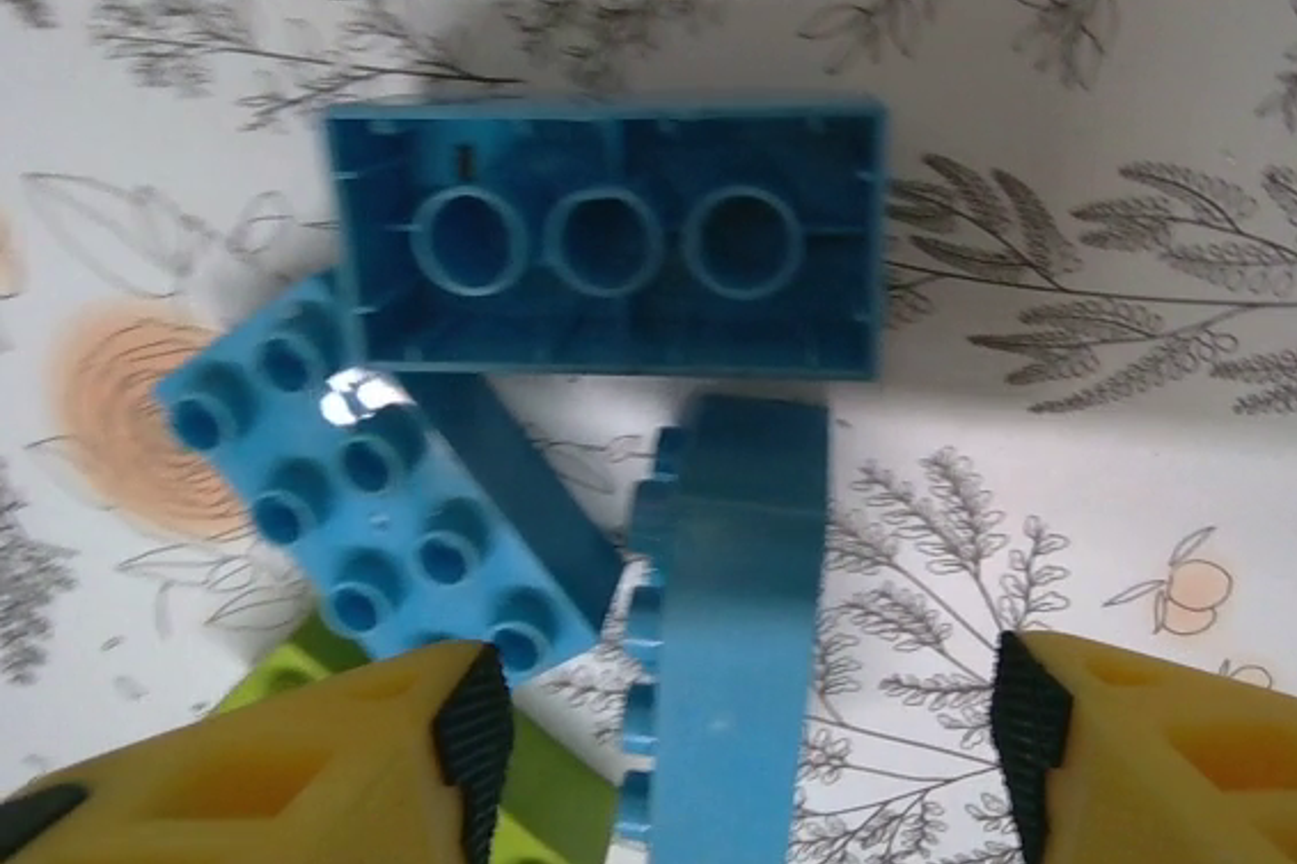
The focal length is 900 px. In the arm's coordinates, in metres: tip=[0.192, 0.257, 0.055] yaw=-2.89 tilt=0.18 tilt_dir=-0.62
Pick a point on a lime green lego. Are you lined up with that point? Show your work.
Lime green lego: at (539, 821)
Going straight down, the gripper lands at: (763, 601)
Error right in the image ≈ -0.039 m
Error up in the image ≈ -0.054 m
Image right, in the arm's axes = (cos(yaw), sin(yaw)) = (cos(-2.89), sin(-2.89)) = (-0.969, -0.249)
Image up, in the arm's axes = (-sin(yaw), cos(yaw)) = (0.249, -0.969)
Move = error right · image right + error up · image up = -0.039 · (-0.969, -0.249) + (-0.054) · (0.249, -0.969) = (0.024, 0.062) m
New position = tip + move = (0.192, 0.257) + (0.024, 0.062) = (0.216, 0.319) m
Distance to move = √(0.024² + 0.062²) = 0.066 m
Lined up (within 0.02 m)? 0.066 ≥ 0.02, so no
